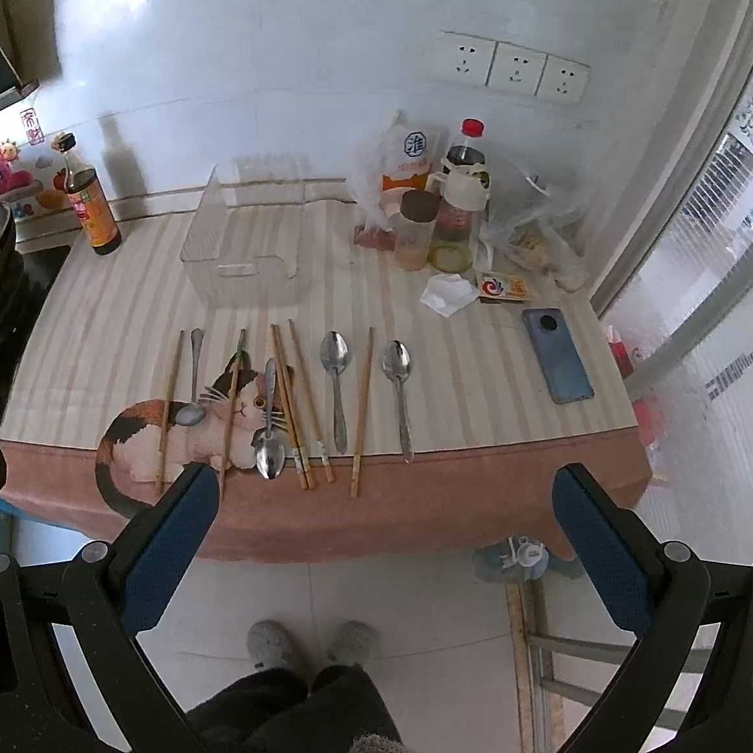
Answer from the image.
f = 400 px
If a marble started at the phone and rolled straight toward the right edge of the photo, would it cross the photo's centre line?

No

Suppose the picture is shown in a mirror. Does the printed calico cat then appear on the left?

No

In standard pixel coordinates, does the phone have a larger x-coordinate than the printed calico cat?

Yes

Scanning the photo from top to bottom, do you reach the white tissue after the printed calico cat?

No

